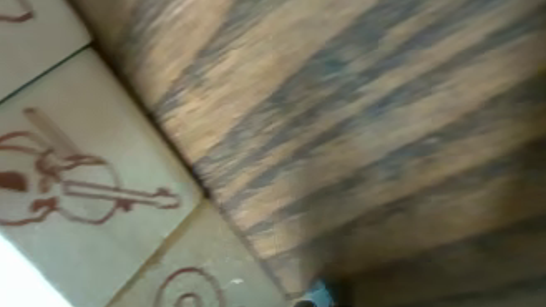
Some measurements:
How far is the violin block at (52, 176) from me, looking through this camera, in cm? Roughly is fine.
8

